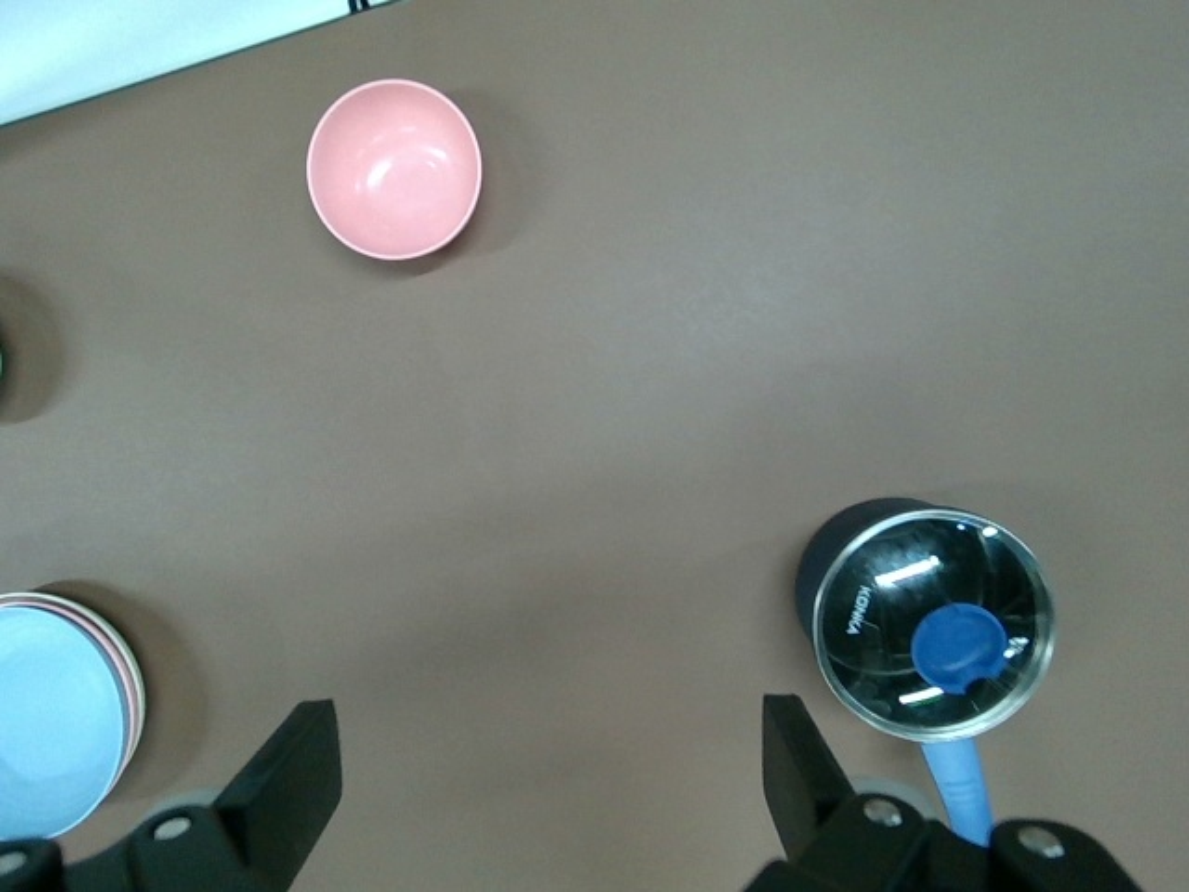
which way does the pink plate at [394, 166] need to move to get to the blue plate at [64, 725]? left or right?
left
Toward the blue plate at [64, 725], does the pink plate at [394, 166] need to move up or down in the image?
down
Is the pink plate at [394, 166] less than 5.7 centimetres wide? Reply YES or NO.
NO.
